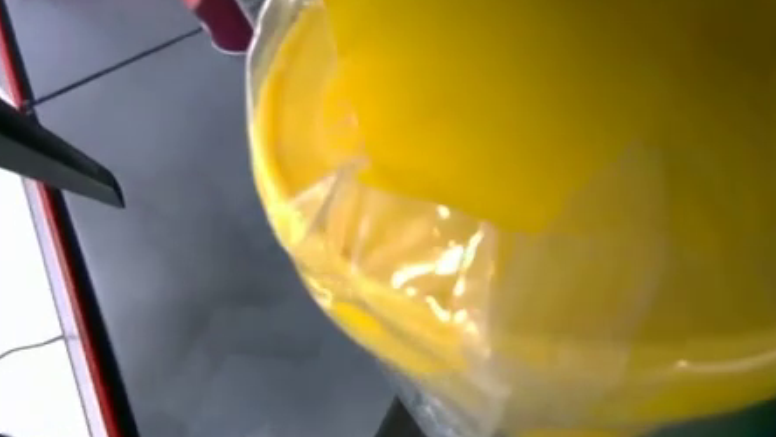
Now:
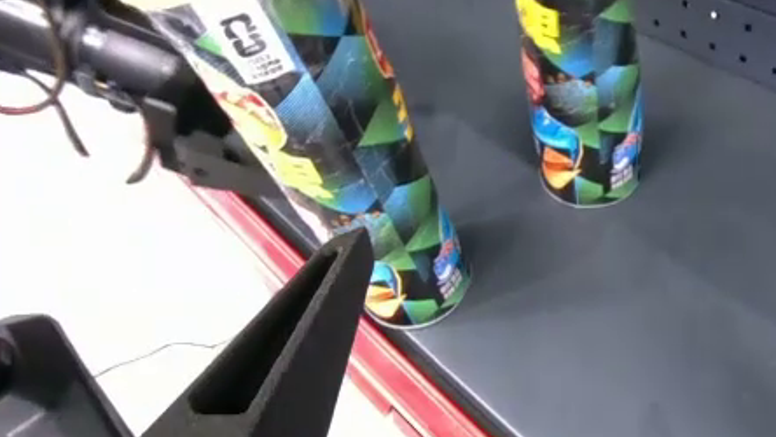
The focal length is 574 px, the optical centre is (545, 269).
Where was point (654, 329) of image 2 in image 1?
out of view
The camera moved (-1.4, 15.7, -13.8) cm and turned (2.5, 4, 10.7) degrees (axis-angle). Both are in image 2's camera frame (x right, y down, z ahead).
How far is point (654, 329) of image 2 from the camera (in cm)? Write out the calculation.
In image 1: out of view, so can't triangulate
Depth by eye ≈ 29.4 cm
